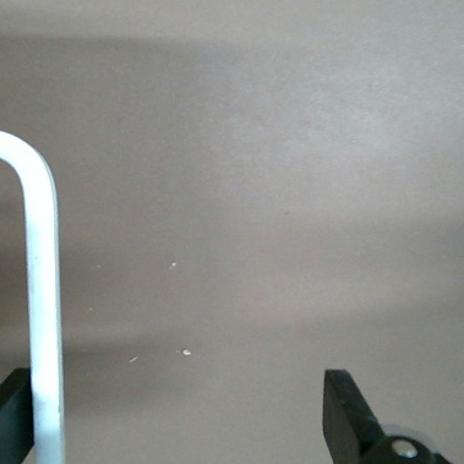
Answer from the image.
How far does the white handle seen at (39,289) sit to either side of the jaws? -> 3.6 cm to the left
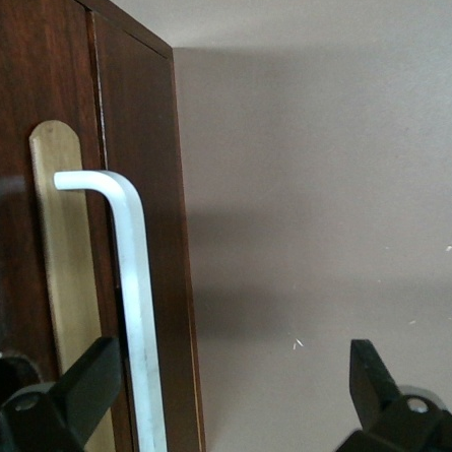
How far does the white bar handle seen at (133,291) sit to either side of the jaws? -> 4.0 cm to the left
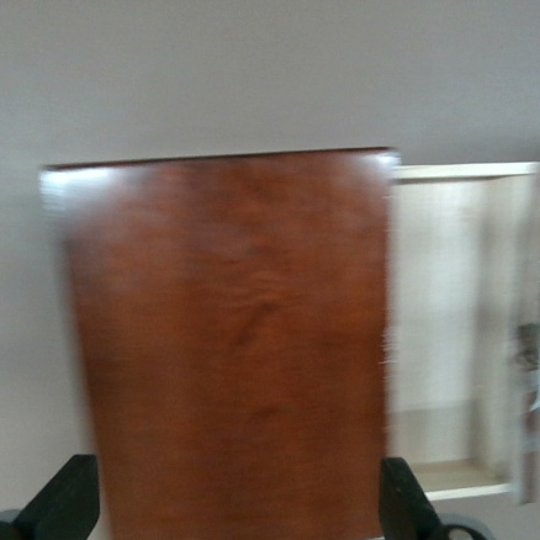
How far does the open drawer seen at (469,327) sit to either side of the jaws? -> 22.0 cm to the right
